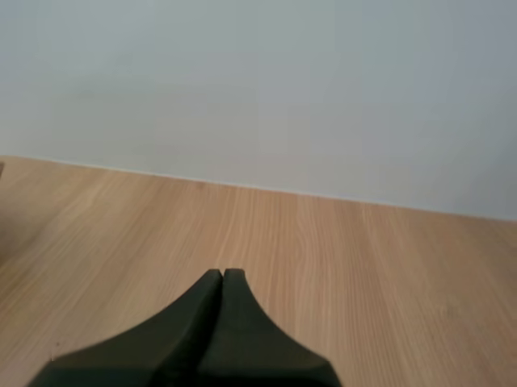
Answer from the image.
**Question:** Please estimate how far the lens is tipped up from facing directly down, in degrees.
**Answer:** 56

